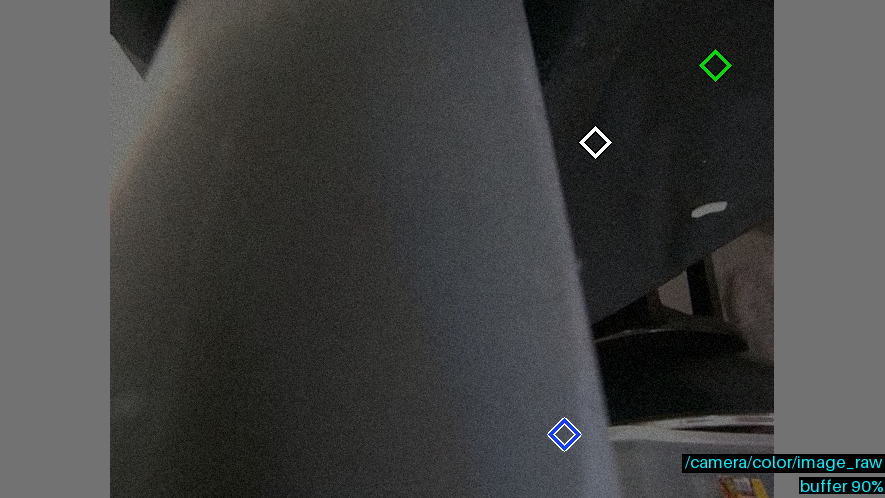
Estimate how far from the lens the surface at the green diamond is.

191 millimeters

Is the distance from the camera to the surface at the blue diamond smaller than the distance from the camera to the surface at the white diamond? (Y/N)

Y

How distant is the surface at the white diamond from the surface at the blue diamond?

204 millimeters

